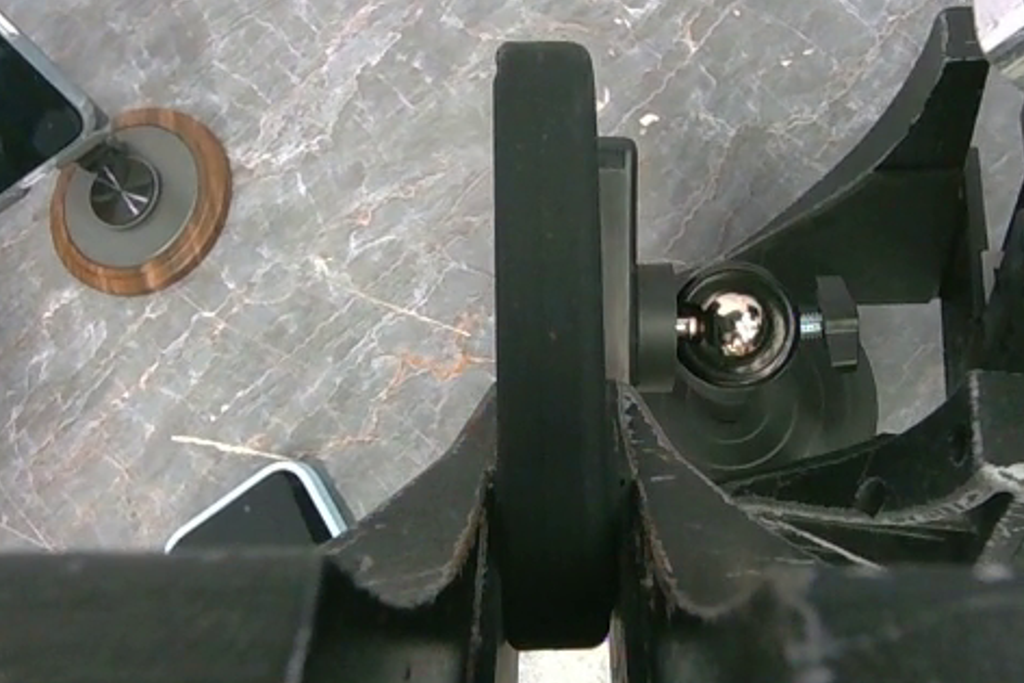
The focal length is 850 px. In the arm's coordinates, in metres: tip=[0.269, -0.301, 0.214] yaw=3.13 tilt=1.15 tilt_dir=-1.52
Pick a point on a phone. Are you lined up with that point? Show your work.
Phone: pixel (285, 506)
Going straight down, the gripper lands at: (569, 404)
Gap right in the picture ≈ -0.153 m
Gap up in the picture ≈ -0.011 m
Picture right, in the arm's axes = (cos(yaw), sin(yaw)) = (cos(3.13), sin(3.13)) = (-1.000, 0.012)
Picture up, in the arm's axes = (-sin(yaw), cos(yaw)) = (-0.012, -1.000)
Move = gap right × picture right + gap up × picture up = -0.153 × (-1.000, 0.012) + (-0.011) × (-0.012, -1.000) = (0.153, 0.009) m
Goal = tip + move = (0.269, -0.301) + (0.153, 0.009) = (0.422, -0.292) m
Length of the move = √(0.153² + 0.009²) = 0.153 m
Lined up (within 0.02 m)? 0.153 ≥ 0.02, so no
